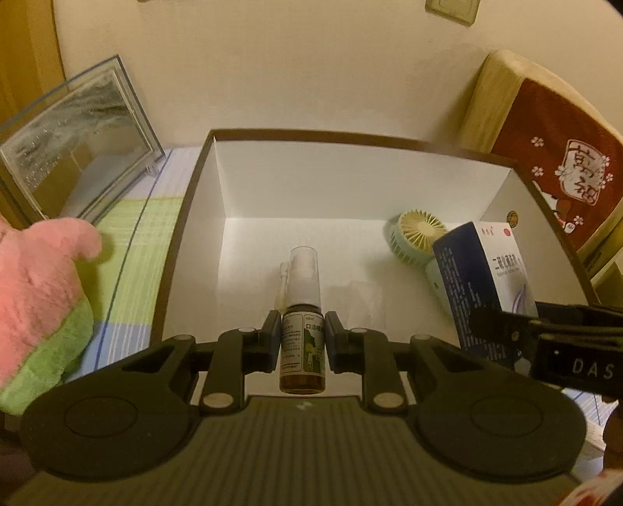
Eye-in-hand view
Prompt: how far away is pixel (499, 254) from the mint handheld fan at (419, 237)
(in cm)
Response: around 13.3 centimetres

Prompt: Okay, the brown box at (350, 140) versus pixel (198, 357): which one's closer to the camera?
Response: pixel (198, 357)

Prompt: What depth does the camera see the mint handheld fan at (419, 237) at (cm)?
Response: around 28.9 centimetres

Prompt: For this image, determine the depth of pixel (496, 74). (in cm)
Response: around 27.7 centimetres

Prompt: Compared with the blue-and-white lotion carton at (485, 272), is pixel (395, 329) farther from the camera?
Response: yep

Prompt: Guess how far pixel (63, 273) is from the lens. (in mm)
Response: around 176 millimetres

